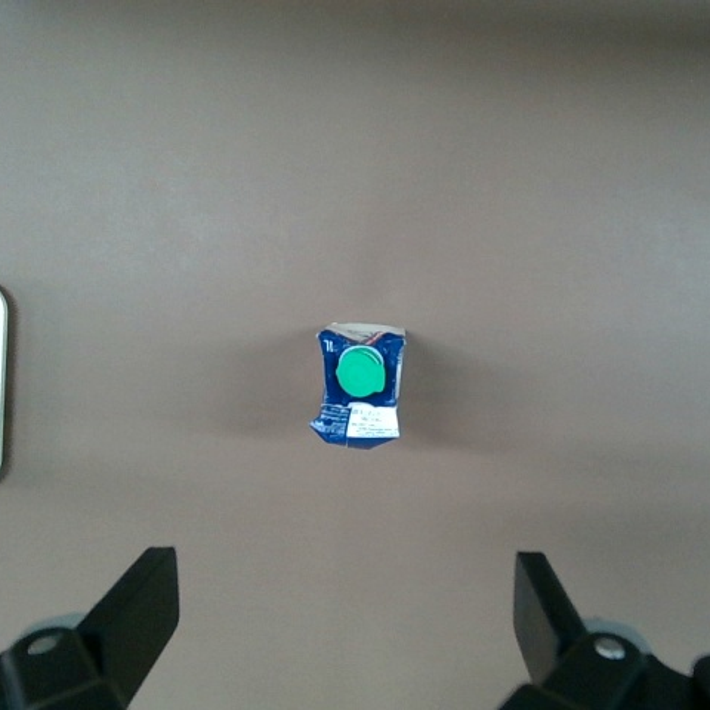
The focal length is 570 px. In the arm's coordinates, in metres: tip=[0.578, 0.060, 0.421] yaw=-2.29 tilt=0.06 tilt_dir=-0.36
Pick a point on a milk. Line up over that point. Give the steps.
Milk: pixel (357, 389)
Spot straight below the gripper: (378, 425)
Gap right in the picture ≈ -0.014 m
Gap up in the picture ≈ 0.025 m
Picture right, in the arm's axes = (cos(yaw), sin(yaw)) = (cos(-2.29), sin(-2.29)) = (-0.659, -0.752)
Picture up, in the arm's axes = (-sin(yaw), cos(yaw)) = (0.752, -0.659)
Move = gap right * picture right + gap up * picture up = -0.014 * (-0.659, -0.752) + 0.025 * (0.752, -0.659) = (0.028, -0.006) m
New position = tip + move = (0.578, 0.060) + (0.028, -0.006) = (0.606, 0.054) m
Length of the move = sqrt(0.028^2 + (-0.006)^2) = 0.029 m
Lined up before moving (within 0.02 m)? 0.029 >= 0.02, so no
